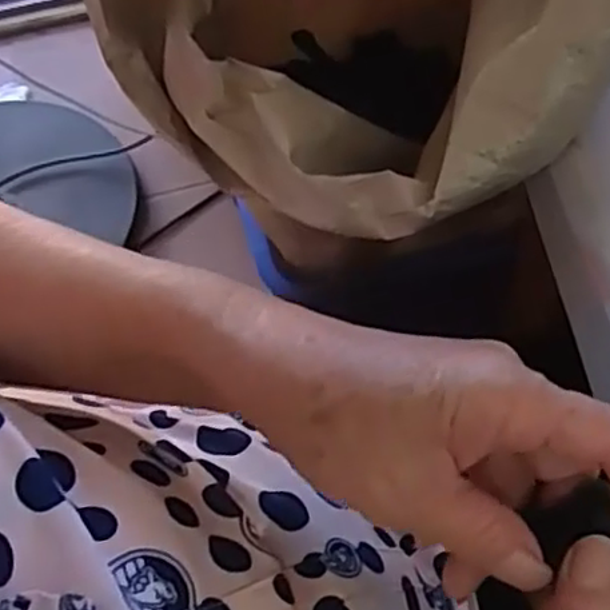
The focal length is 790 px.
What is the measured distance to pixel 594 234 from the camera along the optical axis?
1.226 feet

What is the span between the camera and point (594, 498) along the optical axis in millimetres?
252

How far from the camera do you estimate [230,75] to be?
0.457 meters

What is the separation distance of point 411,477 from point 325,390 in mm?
38

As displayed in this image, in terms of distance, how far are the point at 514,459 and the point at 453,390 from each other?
0.052 meters

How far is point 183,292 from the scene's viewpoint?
27.3 cm

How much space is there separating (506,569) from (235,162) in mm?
298

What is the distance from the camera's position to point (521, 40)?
1.190 ft

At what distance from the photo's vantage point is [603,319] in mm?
353

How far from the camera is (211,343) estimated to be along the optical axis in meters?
0.261

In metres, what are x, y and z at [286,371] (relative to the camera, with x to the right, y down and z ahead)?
(-0.004, 0.021, 0.248)

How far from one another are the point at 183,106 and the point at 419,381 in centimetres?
28.1

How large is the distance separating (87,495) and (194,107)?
25.2cm

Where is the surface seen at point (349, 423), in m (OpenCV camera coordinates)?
(0.014, 0.036, 0.242)

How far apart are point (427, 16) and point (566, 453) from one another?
2.117ft

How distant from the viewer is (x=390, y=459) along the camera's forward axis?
24.2 centimetres

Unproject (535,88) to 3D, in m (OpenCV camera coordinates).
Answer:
(0.110, -0.103, 0.364)

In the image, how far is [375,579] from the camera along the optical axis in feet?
1.033
